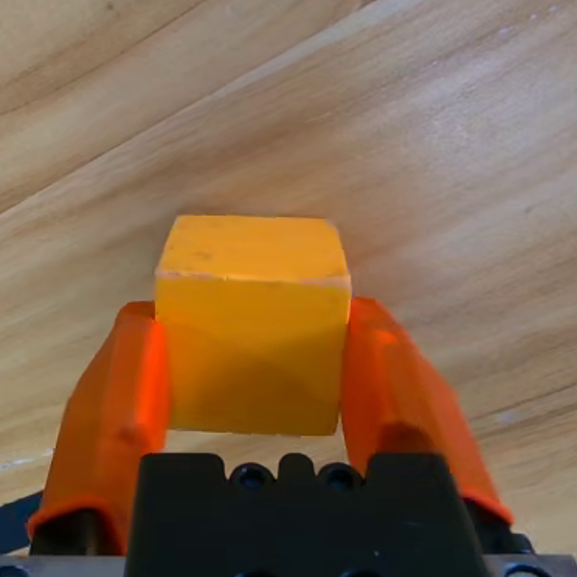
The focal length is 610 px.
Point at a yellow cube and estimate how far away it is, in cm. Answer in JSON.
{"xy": [252, 301], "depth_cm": 12.6}
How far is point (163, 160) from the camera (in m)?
0.156
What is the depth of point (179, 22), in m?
0.141
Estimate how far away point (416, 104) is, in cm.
14.1
